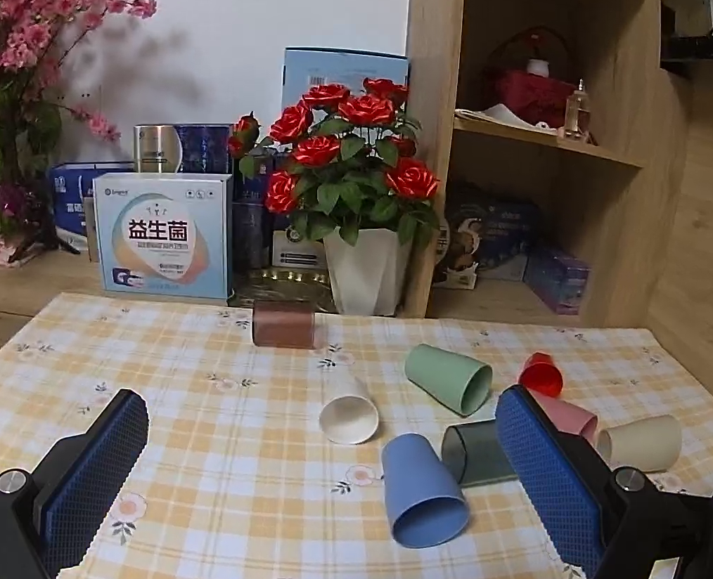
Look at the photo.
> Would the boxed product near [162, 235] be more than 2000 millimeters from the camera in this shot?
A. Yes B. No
B
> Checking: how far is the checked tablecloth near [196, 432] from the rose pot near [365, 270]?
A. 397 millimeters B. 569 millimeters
A
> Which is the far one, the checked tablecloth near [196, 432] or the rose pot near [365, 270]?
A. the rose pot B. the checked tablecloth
A
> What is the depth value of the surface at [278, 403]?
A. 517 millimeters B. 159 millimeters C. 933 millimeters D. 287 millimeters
A
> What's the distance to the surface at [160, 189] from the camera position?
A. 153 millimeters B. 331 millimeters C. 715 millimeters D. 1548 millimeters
C
